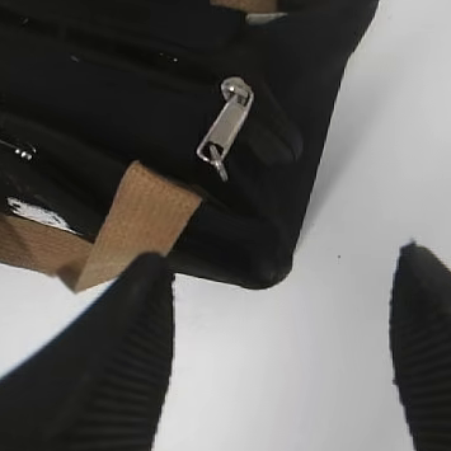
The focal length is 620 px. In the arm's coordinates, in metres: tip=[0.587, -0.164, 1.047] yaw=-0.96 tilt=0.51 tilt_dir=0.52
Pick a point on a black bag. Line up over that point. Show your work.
Black bag: pixel (95, 106)
Spot straight below the gripper: (262, 258)
Gap right in the image ≈ -0.056 m
Gap up in the image ≈ 0.053 m
Image right, in the arm's axes = (cos(yaw), sin(yaw)) = (cos(-0.96), sin(-0.96)) = (0.574, -0.819)
Image up, in the arm's axes = (-sin(yaw), cos(yaw)) = (0.819, 0.574)
Move = gap right × image right + gap up × image up = -0.056 × (0.574, -0.819) + 0.053 × (0.819, 0.574) = (0.011, 0.076) m
Goal = tip + move = (0.587, -0.164) + (0.011, 0.076) = (0.598, -0.088) m
Length of the move = √(0.011² + 0.076²) = 0.077 m
Lined up already (within 0.02 m)? 0.077 ≥ 0.02, so no
